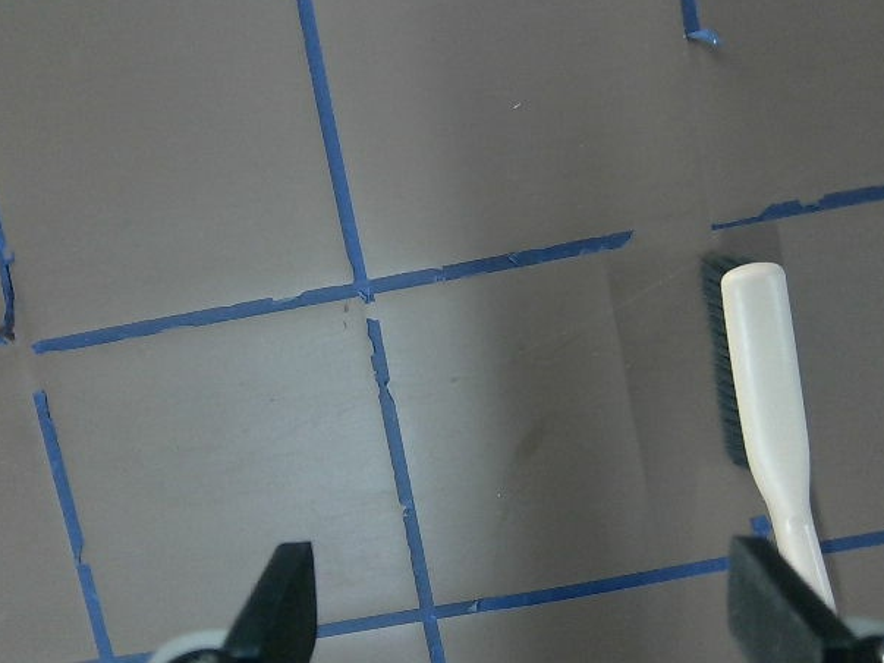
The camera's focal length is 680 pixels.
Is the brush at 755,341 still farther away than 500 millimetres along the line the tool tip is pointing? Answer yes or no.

No.

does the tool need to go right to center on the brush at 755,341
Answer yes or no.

Yes.

